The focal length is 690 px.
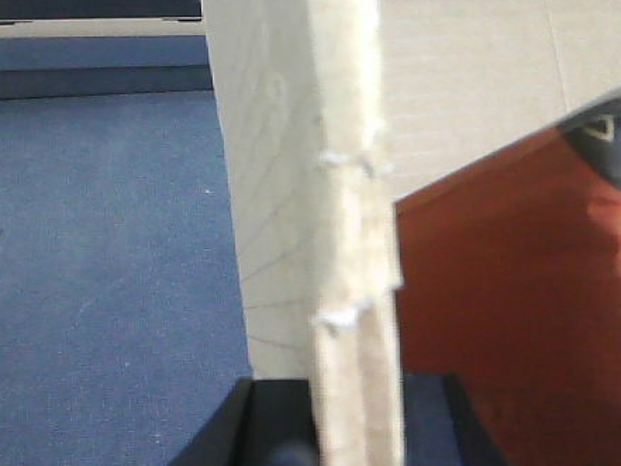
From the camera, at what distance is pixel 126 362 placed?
1.897ft

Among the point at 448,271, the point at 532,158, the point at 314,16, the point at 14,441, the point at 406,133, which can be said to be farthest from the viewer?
the point at 14,441

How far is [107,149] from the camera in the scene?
0.689 meters

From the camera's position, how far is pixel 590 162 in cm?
12.8

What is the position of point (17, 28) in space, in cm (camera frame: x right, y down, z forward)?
(-27.6, -19.3, 66.6)

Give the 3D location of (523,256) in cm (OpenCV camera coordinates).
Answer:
(4.6, 0.5, 14.9)

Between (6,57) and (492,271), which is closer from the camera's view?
(492,271)

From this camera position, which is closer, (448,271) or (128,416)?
(448,271)

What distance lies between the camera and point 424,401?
0.092 meters

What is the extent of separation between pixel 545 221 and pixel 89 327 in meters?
0.529

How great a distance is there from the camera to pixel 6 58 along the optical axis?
2.028ft

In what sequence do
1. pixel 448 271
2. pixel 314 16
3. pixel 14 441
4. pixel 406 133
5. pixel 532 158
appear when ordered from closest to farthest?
pixel 314 16 → pixel 532 158 → pixel 448 271 → pixel 406 133 → pixel 14 441

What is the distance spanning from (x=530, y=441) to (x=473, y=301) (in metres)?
0.036

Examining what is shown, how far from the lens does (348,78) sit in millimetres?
75

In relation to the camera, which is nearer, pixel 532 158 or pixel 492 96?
pixel 532 158

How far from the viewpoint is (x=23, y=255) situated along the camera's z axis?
638mm

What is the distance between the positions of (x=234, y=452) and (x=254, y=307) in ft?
0.245

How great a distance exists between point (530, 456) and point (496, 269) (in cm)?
4.8

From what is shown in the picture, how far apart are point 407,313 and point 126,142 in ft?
1.756

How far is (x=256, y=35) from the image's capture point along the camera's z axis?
0.110 metres

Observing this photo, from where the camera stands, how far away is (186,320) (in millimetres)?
596

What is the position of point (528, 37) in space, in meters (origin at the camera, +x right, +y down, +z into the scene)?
(0.095, -0.085, 0.299)

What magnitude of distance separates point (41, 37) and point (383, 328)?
2.159ft
